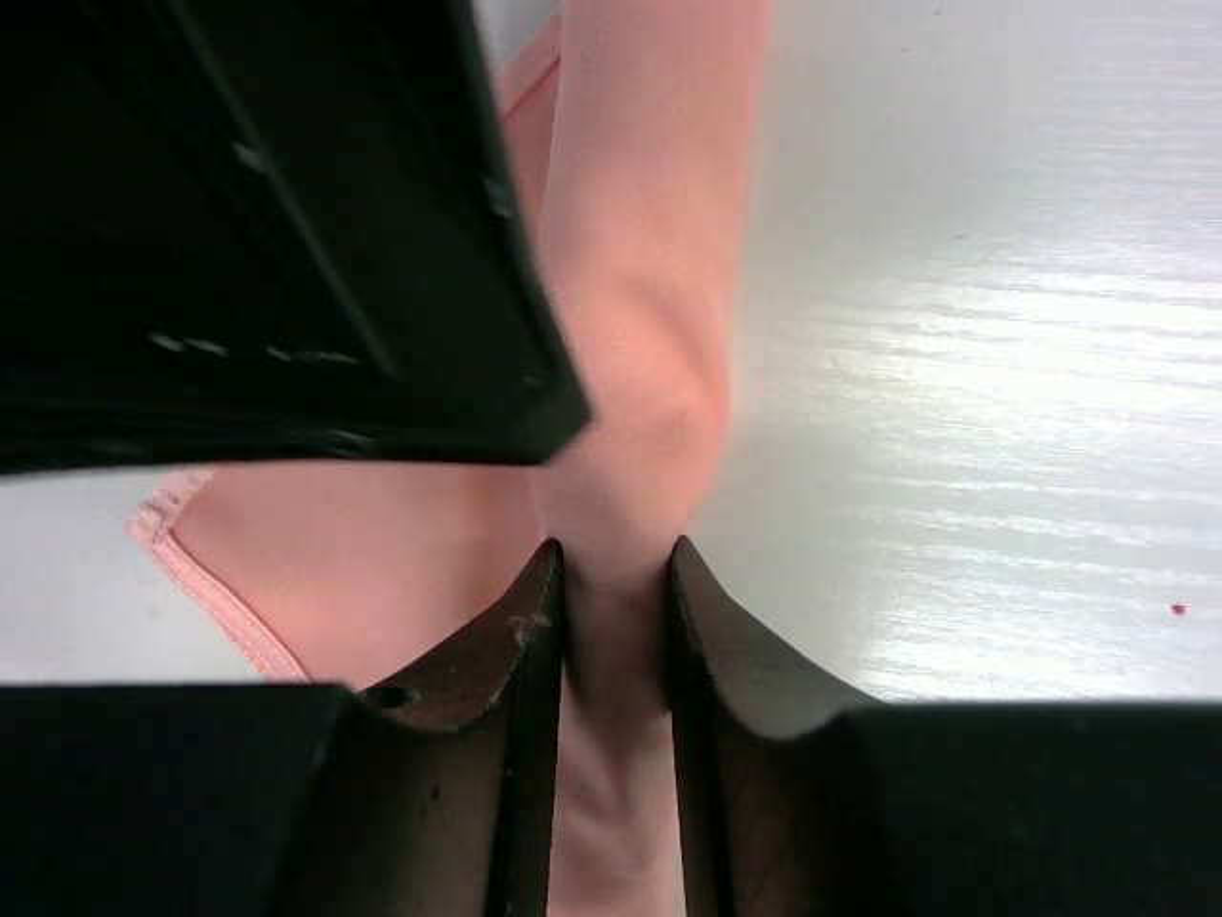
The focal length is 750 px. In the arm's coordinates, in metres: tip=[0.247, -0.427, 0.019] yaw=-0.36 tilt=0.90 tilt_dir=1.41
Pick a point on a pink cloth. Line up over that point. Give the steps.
Pink cloth: at (333, 568)
Going straight down, the gripper lands at: (613, 555)
Error right in the picture ≈ -0.069 m
Error up in the picture ≈ -0.006 m
Picture right, in the arm's axes = (cos(yaw), sin(yaw)) = (cos(-0.36), sin(-0.36)) = (0.936, -0.352)
Picture up, in the arm's axes = (-sin(yaw), cos(yaw)) = (0.352, 0.936)
Move = error right × picture right + error up × picture up = -0.069 × (0.936, -0.352) + (-0.006) × (0.352, 0.936) = (-0.067, 0.019) m
Target = tip + move = (0.247, -0.427) + (-0.067, 0.019) = (0.180, -0.408) m
Distance to move = √((-0.067)² + 0.019²) = 0.070 m
Lined up already (within 0.02 m)? 0.070 ≥ 0.02, so no
